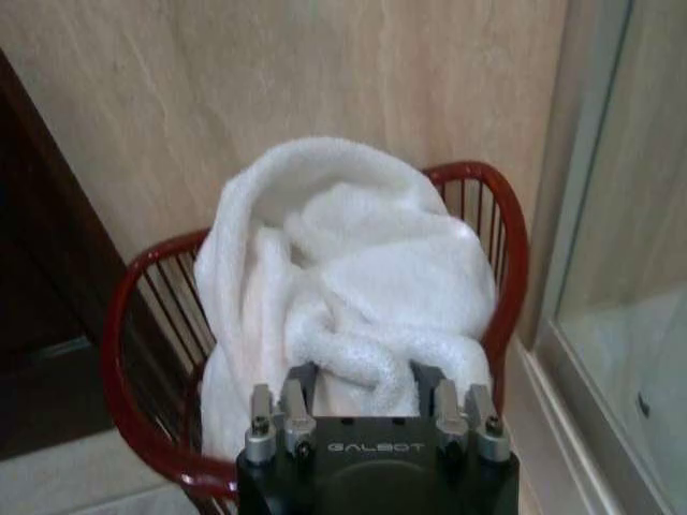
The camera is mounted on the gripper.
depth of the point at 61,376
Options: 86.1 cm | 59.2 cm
59.2 cm

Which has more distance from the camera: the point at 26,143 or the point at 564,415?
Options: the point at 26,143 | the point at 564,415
the point at 564,415

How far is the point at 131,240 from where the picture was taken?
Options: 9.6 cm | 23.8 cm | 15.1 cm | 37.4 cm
37.4 cm

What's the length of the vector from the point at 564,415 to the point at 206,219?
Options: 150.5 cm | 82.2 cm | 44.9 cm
44.9 cm

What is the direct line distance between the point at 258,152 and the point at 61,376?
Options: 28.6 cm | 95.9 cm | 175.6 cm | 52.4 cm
52.4 cm

